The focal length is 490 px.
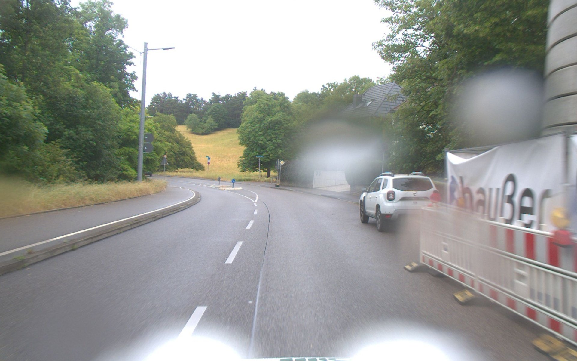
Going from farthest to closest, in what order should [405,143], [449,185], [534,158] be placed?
1. [405,143]
2. [449,185]
3. [534,158]

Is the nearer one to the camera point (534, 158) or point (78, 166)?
point (534, 158)

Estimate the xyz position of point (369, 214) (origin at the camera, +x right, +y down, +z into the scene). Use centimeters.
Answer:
(256, 116, 1629)

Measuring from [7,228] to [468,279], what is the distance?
10217 millimetres

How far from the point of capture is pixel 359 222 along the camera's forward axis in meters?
16.6

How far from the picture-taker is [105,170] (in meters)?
28.6

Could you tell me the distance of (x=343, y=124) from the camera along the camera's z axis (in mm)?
58698

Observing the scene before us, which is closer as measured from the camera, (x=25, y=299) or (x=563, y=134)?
(x=563, y=134)

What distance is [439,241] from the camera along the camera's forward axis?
303 inches

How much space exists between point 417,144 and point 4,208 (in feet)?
57.4

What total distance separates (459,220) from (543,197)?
194cm

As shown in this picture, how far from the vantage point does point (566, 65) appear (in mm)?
5010

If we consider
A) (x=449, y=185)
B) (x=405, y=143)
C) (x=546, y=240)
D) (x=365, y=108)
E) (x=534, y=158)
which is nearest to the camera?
(x=546, y=240)

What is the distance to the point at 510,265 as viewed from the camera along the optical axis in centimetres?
547

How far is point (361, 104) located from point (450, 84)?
4556 cm

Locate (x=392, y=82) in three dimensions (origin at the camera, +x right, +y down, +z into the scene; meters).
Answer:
(4.52, -4.13, 22.08)

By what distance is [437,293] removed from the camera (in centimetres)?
683

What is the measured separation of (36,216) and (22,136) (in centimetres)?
673

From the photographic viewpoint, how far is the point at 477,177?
663cm

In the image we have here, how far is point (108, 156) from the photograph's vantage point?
93.5 feet

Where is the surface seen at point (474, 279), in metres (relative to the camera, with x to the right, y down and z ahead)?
(2.42, 1.30, 6.49)

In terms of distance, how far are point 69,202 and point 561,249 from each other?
16.6 m

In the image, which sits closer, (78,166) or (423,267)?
(423,267)
